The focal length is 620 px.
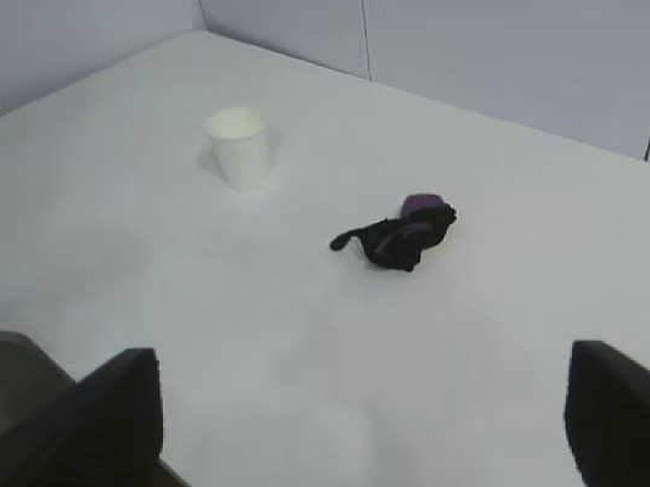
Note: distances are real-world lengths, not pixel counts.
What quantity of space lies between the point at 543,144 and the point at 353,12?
1.029 feet

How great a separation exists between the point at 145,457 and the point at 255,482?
0.35 m

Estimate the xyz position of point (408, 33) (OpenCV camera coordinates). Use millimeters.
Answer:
(108, -273, 804)

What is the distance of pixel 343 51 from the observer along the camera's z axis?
2.960 ft

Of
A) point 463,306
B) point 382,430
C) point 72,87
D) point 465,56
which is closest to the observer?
point 382,430

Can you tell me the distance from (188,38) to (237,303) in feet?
2.17

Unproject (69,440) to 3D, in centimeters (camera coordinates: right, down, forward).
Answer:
(-3.5, 2.7, 8.9)

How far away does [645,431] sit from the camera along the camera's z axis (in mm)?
91

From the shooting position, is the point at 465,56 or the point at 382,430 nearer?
the point at 382,430

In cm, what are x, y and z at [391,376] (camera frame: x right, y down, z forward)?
(5.3, 10.7, 50.0)

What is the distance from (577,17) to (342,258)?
0.35 m

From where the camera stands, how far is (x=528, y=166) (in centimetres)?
71.5

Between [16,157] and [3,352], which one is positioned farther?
[16,157]

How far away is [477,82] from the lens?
776 millimetres

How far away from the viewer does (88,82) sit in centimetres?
96.7

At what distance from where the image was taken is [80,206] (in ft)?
2.34

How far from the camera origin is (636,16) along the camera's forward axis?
23.86 inches

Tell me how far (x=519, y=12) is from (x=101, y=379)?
27.24 inches

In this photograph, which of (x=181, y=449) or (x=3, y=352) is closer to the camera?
(x=181, y=449)

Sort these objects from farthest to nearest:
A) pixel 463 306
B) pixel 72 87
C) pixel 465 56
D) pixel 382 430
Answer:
pixel 72 87, pixel 465 56, pixel 463 306, pixel 382 430

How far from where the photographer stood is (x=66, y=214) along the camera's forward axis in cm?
70.5

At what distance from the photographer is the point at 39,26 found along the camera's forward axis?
90.9cm
